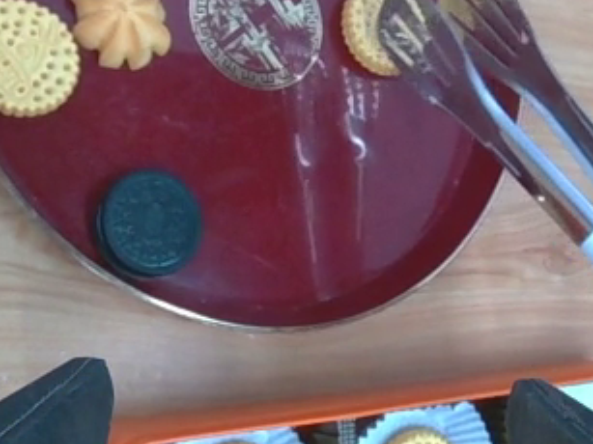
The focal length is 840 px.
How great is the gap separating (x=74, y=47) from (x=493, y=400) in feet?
0.86

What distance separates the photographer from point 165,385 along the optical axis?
371mm

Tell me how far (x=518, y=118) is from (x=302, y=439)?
6.80 inches

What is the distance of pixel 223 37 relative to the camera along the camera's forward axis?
39.9 centimetres

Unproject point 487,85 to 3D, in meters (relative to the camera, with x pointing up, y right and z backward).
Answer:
(0.055, 0.077, -0.340)

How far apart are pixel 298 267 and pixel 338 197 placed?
4.3cm

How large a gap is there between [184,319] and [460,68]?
16.3cm

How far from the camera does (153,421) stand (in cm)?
34.5

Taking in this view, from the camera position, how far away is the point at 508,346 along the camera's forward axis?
470 millimetres

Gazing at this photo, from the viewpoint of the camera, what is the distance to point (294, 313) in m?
0.40

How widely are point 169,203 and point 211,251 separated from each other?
0.111ft

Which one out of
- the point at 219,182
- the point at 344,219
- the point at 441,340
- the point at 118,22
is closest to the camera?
the point at 118,22

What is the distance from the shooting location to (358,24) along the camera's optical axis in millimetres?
432

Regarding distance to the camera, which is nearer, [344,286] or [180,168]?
[180,168]

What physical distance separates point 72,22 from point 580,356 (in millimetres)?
342

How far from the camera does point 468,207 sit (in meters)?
0.44

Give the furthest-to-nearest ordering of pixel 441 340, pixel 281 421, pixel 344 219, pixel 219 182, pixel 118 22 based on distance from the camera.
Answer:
pixel 441 340
pixel 344 219
pixel 219 182
pixel 118 22
pixel 281 421

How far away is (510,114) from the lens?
353 millimetres

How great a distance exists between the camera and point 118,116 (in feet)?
1.21

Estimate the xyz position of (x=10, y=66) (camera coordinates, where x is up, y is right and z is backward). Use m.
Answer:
(0.062, -0.115, -0.341)

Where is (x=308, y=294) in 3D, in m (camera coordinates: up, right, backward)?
(-0.036, 0.006, -0.405)

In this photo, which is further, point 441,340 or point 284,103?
point 441,340
